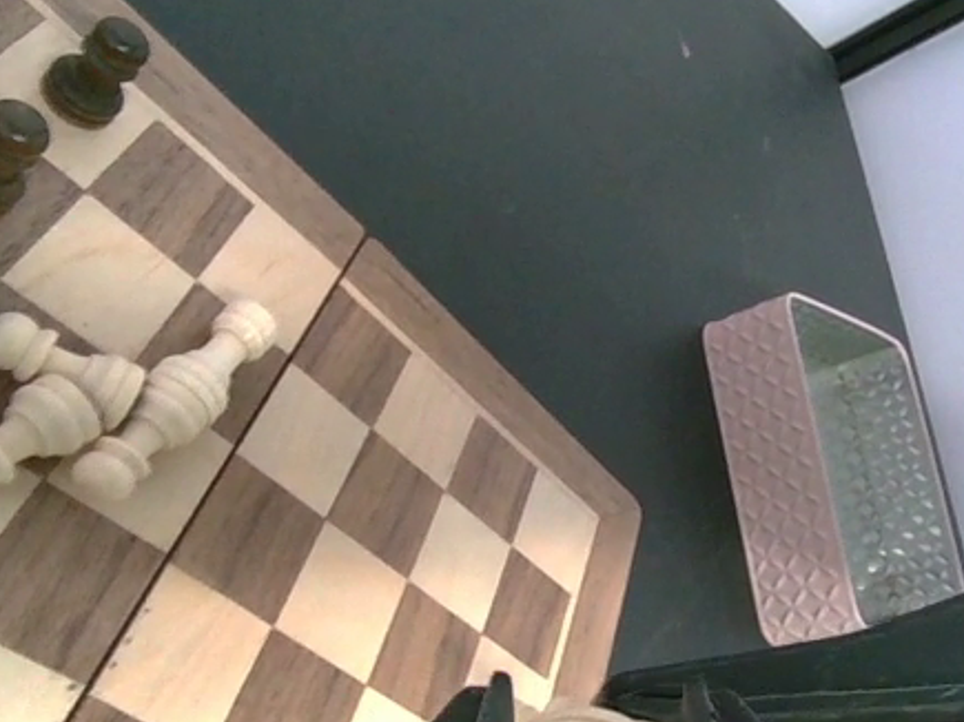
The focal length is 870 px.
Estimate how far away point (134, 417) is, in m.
0.177
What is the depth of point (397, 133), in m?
0.315
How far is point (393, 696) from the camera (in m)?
0.221
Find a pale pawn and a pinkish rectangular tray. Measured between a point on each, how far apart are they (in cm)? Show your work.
Pale pawn: at (182, 399), depth: about 18.2 cm
Pinkish rectangular tray: at (847, 415), depth: about 57.9 cm
Difference across the image: about 25.6 cm
Depth difference = 57.9 - 18.2 = 39.7 cm
Total distance = sqrt(difference across the image^2 + depth difference^2) = sqrt(25.6^2 + 39.7^2) = 47.2 cm
